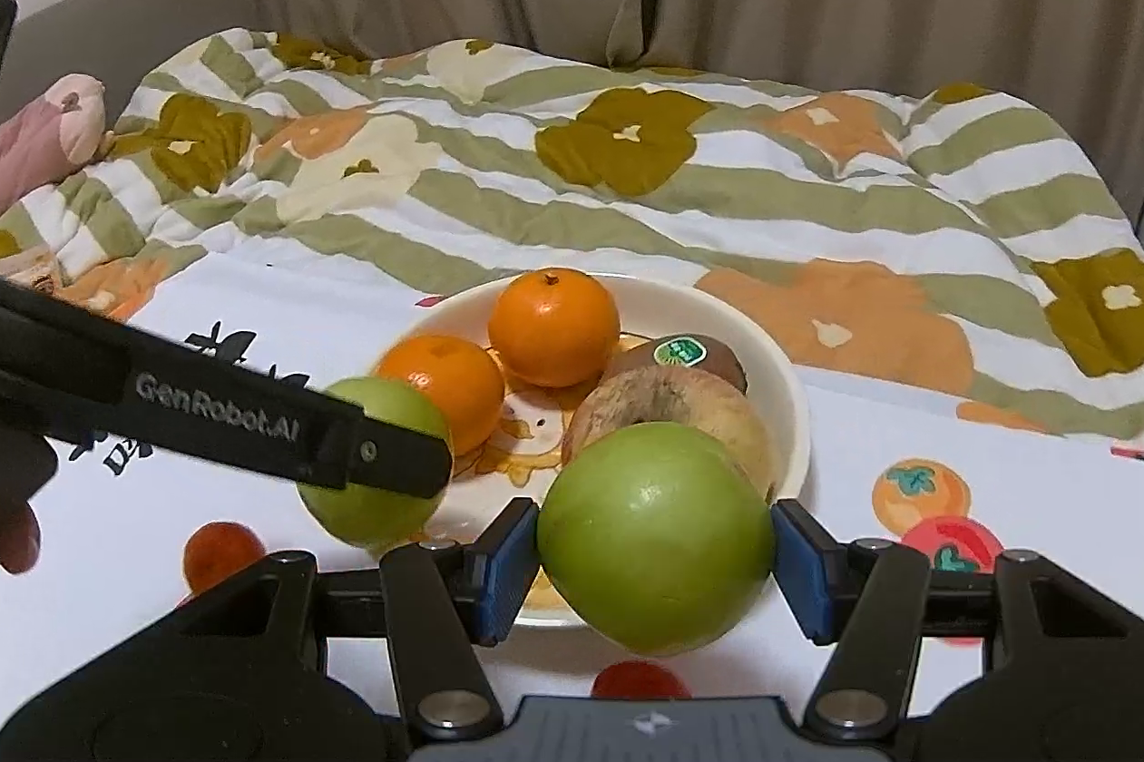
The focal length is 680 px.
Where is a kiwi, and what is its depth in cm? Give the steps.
Location: (677, 345)
Edge pixels: (619, 353), (741, 366)
Size in pixels = sqrt((741 - 619)**2 + (366 - 353)**2) = 123 px
Actual size ~ 5.3 cm
Distance from the camera = focal length * actual size / size in pixels = 680 * 5.3 / 123 = 29.3 cm
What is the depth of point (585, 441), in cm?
22.2
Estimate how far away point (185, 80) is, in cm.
102.9
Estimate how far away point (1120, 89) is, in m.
0.983
